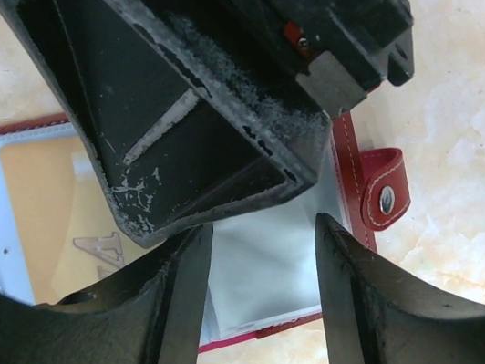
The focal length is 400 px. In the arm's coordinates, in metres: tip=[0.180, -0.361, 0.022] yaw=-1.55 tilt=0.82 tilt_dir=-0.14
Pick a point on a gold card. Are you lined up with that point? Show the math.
Gold card: at (77, 247)
Going straight down, the gripper lands at: (259, 220)
Gap right in the image ≈ -0.066 m
Gap up in the image ≈ -0.006 m
Image right, in the arm's axes = (cos(yaw), sin(yaw)) = (cos(-1.55), sin(-1.55)) = (0.021, -1.000)
Image up, in the arm's axes = (-sin(yaw), cos(yaw)) = (1.000, 0.021)
Move = gap right × image right + gap up × image up = -0.066 × (0.021, -1.000) + (-0.006) × (1.000, 0.021) = (-0.007, 0.066) m
New position = tip + move = (0.180, -0.361) + (-0.007, 0.066) = (0.173, -0.295) m
Length of the move = √((-0.007)² + 0.066²) = 0.066 m
Lined up (within 0.02 m)? 0.066 ≥ 0.02, so no
